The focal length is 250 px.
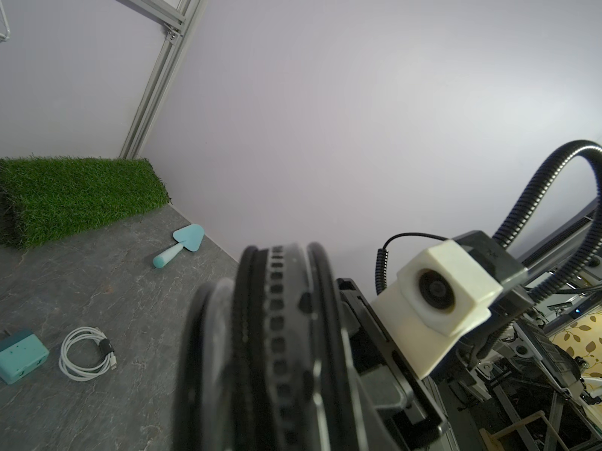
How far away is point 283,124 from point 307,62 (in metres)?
0.148

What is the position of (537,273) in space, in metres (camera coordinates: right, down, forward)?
(0.563, 0.106, 0.660)

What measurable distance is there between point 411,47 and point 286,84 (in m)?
0.291

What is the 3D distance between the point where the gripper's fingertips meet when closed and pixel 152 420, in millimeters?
397

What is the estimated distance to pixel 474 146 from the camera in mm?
632

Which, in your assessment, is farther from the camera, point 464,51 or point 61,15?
point 464,51

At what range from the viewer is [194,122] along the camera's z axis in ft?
2.295

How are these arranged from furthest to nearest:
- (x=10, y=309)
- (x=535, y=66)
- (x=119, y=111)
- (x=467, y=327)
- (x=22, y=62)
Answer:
1. (x=119, y=111)
2. (x=535, y=66)
3. (x=22, y=62)
4. (x=10, y=309)
5. (x=467, y=327)

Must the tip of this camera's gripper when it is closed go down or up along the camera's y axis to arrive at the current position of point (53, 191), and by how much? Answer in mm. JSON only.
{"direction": "up", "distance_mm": 110}

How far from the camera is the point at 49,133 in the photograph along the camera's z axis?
500 millimetres

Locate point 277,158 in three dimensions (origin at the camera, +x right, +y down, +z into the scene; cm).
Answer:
(-6.7, -17.3, 69.6)

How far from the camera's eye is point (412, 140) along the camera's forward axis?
644 millimetres

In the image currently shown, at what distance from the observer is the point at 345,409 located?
0.058 m

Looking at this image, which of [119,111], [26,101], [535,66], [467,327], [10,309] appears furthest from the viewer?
[119,111]

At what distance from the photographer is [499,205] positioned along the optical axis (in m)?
0.662

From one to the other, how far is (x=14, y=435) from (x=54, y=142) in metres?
0.526

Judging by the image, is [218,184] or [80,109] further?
[218,184]

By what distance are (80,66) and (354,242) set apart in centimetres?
73.8

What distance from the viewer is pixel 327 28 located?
59.9cm

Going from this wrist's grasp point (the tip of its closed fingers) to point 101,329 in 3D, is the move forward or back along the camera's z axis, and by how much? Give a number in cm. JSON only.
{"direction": "forward", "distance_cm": 29.1}

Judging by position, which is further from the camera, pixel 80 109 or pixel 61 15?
pixel 80 109

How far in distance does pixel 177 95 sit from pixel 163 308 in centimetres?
54.3

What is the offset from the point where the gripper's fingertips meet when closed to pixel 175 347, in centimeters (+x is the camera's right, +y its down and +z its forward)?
(-22.2, 16.0, 35.2)

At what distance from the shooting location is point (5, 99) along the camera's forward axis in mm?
396

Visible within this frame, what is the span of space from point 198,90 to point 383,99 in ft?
1.594

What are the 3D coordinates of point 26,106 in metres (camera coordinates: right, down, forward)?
(-0.516, -0.210, 0.430)

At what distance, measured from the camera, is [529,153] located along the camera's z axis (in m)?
0.622
